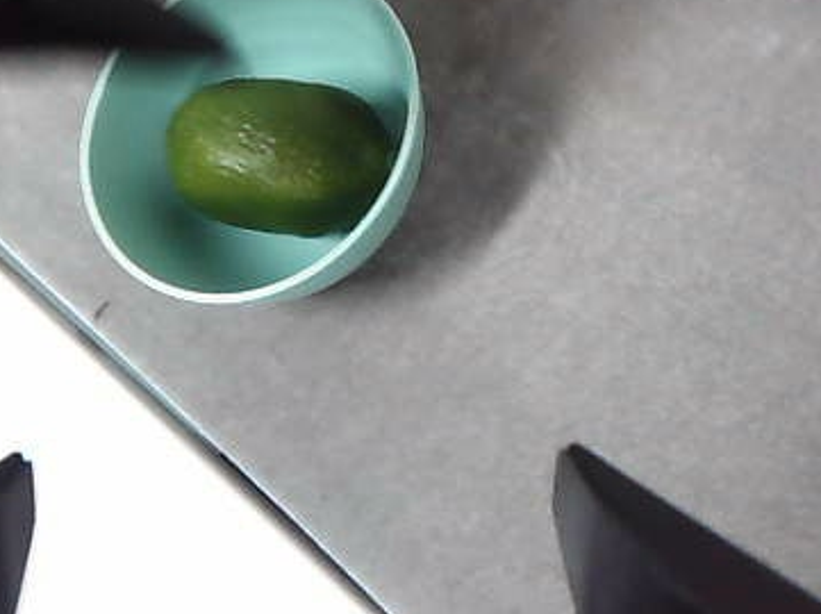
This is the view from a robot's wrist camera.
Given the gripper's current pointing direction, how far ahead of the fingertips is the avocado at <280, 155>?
approximately 213mm

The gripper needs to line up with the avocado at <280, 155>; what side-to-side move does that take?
left: 4mm

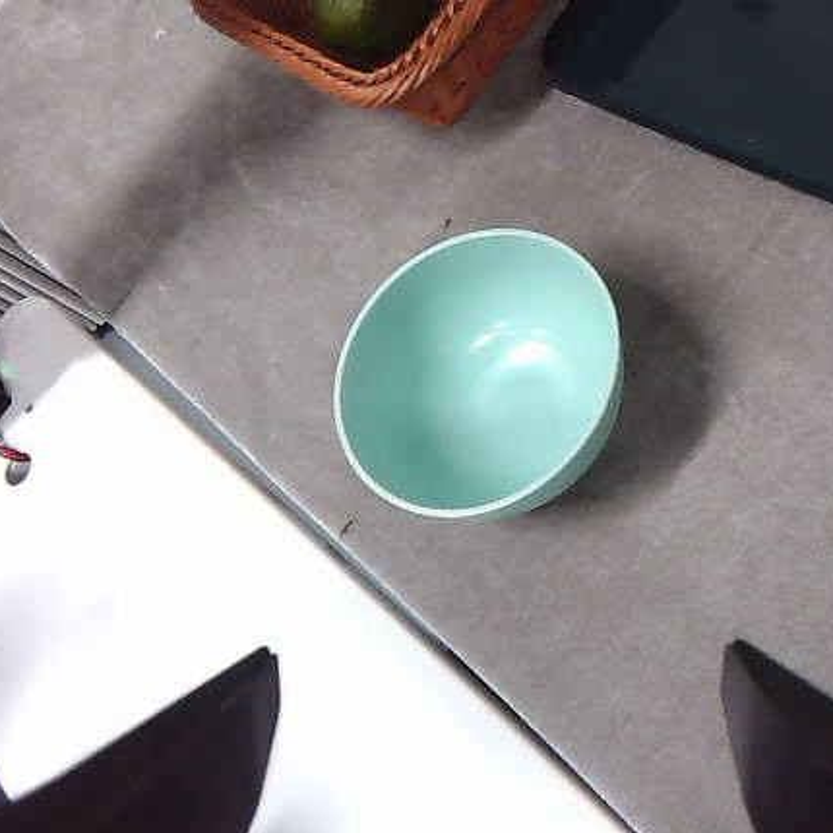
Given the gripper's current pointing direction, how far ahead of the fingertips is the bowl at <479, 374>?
approximately 274mm

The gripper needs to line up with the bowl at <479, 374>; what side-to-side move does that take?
left: 9mm

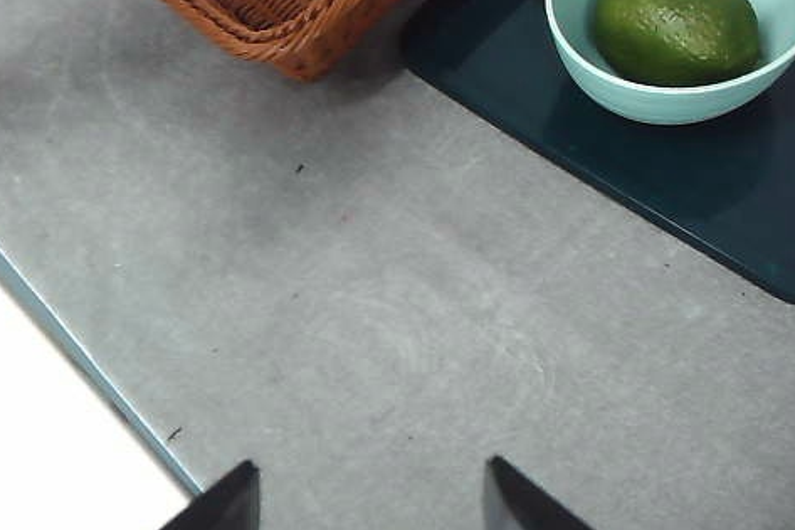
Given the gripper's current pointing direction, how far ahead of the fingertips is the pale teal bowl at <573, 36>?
approximately 291mm

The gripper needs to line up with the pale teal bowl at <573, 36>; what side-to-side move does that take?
right: 101mm

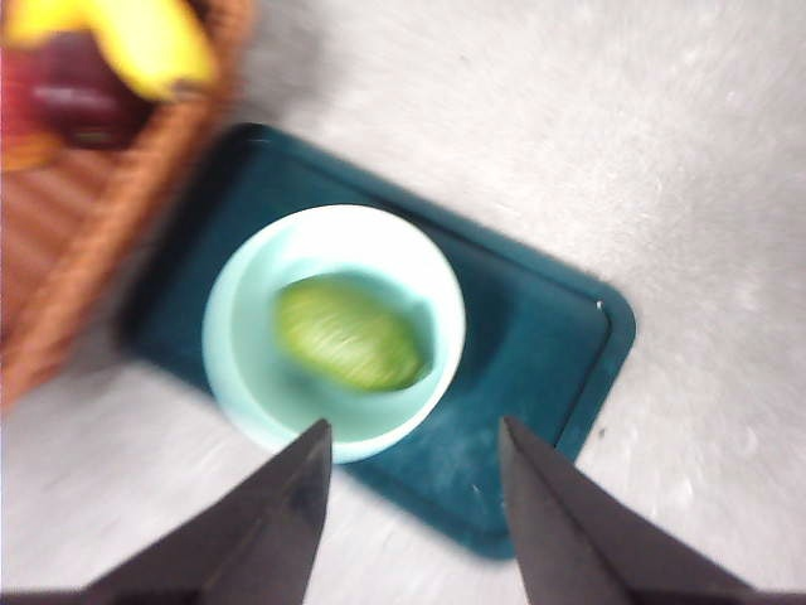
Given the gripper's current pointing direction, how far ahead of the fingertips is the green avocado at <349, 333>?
approximately 144mm

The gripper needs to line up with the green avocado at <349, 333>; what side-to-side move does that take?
left: 31mm

